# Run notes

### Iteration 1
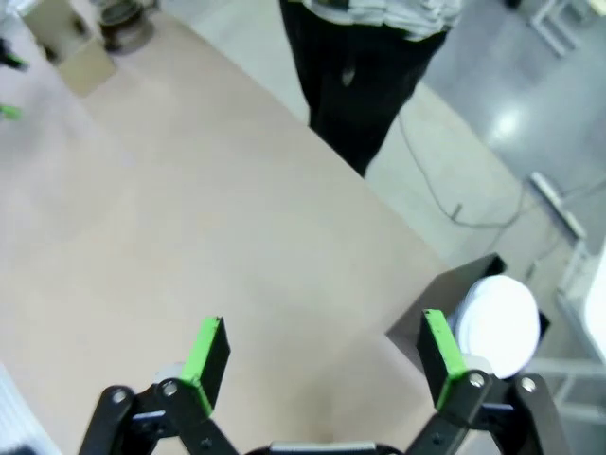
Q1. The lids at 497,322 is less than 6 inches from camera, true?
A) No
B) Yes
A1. A


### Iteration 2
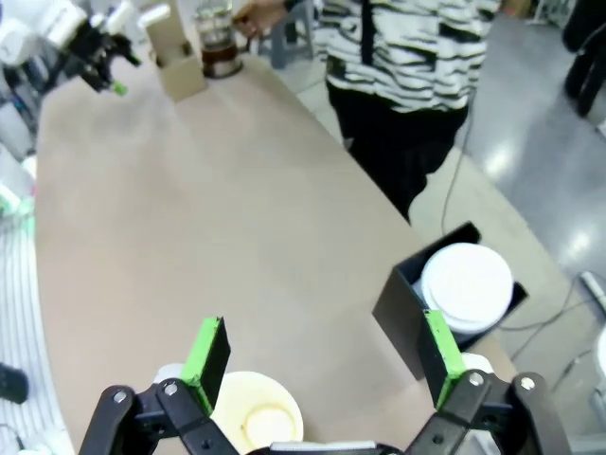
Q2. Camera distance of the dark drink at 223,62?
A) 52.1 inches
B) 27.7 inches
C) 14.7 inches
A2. B

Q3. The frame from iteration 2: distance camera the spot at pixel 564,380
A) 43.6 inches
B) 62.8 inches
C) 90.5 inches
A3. A


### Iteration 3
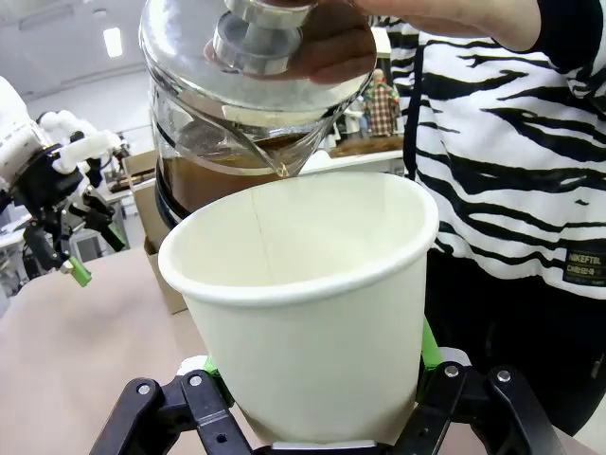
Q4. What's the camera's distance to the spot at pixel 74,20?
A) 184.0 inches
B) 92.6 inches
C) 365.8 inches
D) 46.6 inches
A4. B

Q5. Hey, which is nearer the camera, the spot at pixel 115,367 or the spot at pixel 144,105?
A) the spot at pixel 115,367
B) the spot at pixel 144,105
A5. A

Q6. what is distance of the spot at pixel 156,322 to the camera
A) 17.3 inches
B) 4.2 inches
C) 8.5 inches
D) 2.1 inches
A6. A

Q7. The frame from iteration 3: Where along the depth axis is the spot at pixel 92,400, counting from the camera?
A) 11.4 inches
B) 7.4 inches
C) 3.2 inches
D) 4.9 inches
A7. A

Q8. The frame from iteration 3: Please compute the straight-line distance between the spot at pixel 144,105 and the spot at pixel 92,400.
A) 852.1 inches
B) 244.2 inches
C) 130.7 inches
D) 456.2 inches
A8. B


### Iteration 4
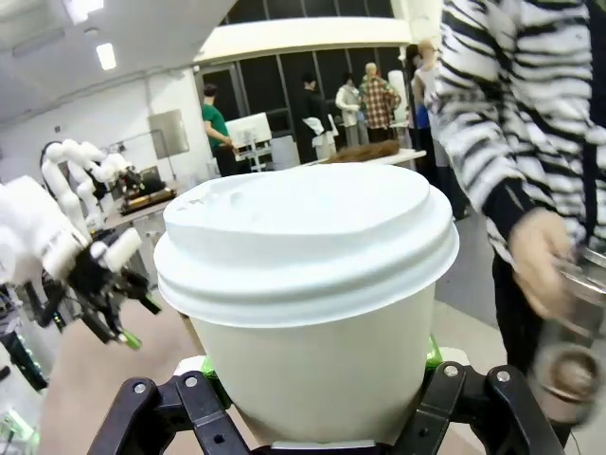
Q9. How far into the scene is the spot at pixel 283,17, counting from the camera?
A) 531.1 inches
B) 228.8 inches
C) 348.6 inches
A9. B

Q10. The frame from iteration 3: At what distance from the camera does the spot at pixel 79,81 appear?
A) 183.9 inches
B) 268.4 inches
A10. A


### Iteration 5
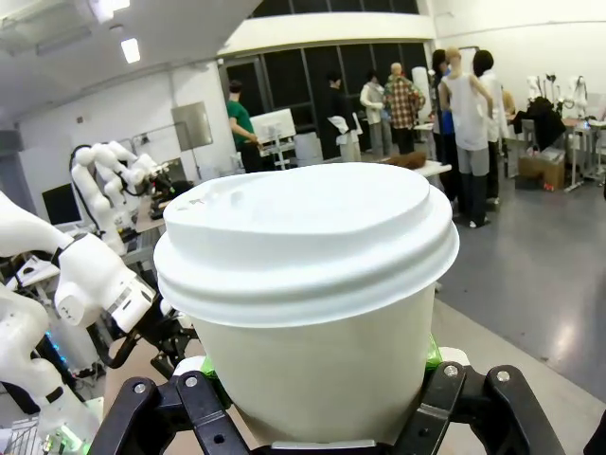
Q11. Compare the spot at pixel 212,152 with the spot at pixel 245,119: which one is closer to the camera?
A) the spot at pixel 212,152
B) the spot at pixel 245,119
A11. B

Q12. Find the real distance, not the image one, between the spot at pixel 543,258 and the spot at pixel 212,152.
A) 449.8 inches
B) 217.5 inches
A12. B

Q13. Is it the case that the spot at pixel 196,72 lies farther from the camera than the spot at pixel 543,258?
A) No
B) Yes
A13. B

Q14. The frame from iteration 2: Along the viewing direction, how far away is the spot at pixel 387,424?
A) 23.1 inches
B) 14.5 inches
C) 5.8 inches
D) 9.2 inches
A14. B

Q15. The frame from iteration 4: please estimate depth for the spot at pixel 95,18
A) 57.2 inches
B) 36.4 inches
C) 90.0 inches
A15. C

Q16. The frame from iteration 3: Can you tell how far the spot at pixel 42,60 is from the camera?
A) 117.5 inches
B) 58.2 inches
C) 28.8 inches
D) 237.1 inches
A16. A

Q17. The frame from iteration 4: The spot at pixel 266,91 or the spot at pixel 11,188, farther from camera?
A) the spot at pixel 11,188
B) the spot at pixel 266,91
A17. B

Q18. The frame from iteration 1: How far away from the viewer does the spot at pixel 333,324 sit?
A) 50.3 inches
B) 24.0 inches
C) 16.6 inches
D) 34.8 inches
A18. C

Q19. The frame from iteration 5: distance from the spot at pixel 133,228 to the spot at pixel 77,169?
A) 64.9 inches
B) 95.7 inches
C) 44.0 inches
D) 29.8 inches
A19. D

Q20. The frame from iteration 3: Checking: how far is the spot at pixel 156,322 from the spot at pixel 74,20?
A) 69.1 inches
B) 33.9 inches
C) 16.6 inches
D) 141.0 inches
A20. D

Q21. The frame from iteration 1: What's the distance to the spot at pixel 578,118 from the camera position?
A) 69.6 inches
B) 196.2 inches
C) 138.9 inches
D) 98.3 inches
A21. A

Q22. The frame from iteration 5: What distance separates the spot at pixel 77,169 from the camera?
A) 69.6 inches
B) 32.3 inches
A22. A

